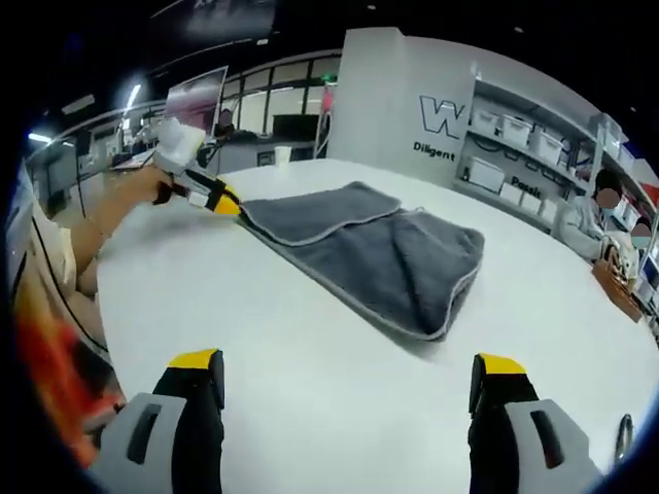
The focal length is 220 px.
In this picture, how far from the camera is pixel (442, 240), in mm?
363
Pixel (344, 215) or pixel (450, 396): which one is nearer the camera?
pixel (450, 396)
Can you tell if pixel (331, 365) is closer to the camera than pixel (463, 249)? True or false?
true
